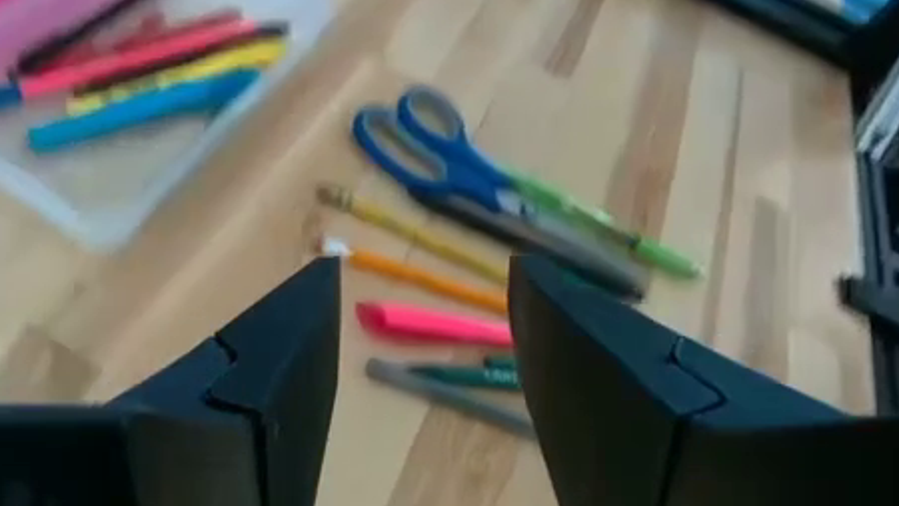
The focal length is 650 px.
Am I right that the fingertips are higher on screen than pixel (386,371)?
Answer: yes
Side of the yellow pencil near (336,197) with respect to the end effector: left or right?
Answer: left
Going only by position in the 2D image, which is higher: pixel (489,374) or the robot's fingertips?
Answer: the robot's fingertips
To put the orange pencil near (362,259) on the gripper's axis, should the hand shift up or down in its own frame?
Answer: down
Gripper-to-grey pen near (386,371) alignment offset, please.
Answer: 3 millimeters left, 134 millimeters down
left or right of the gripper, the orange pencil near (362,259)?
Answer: left
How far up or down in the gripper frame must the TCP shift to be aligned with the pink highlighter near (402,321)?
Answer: 120 millimeters down
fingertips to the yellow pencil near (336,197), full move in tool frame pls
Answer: 30 millimeters left, 79 millimeters down, 237 millimeters forward
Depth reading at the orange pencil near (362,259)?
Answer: 338 millimeters
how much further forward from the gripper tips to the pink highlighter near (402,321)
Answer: 177 millimeters
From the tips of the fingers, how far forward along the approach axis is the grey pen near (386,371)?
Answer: 157 millimeters
